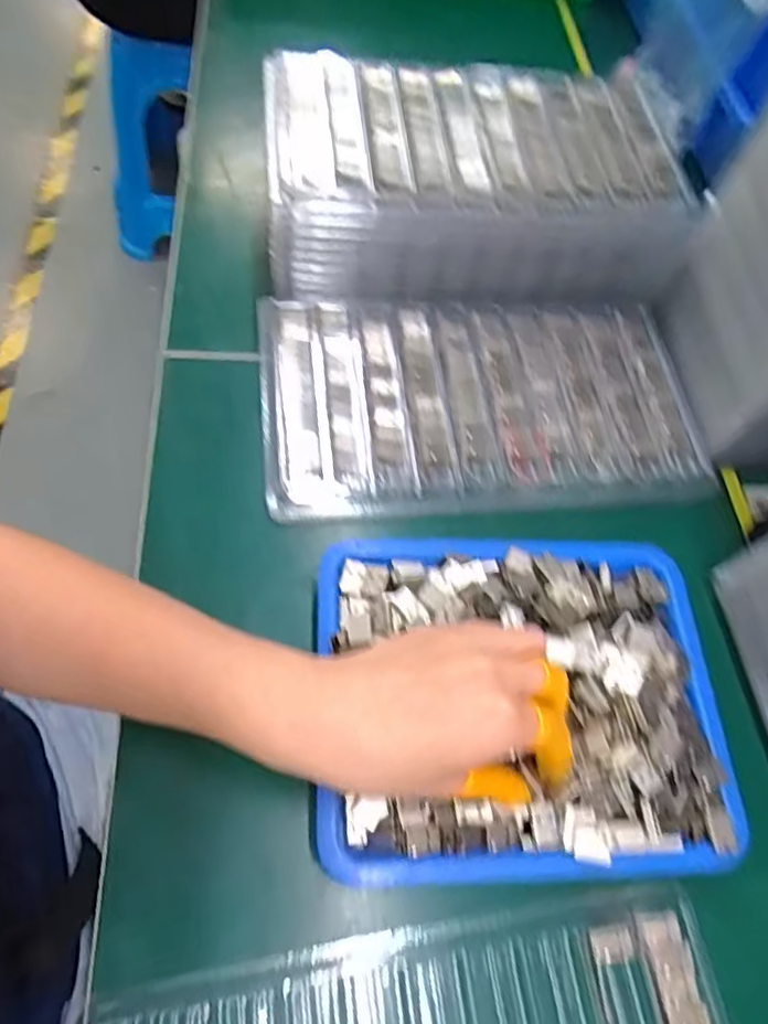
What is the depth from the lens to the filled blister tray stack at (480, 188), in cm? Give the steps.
Edge pixels: (267, 183), (691, 188)
Physical size parallel to the image plane ≈ 31.3 cm
Size in the image = √((691 - 267)² + (188 - 183)²) = 424 px
Focal length ≈ 660 px
Distance = focal length · physical size / size in the image = 660 · 31.3 / 424 = 48.7 cm
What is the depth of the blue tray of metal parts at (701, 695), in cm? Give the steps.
Edge pixels: (313, 814), (747, 814)
Physical size parallel to the image plane ≈ 23.0 cm
Size in the image = 747 - 313 = 434 px
Distance = focal length · physical size / size in the image = 660 · 23.0 / 434 = 35.0 cm
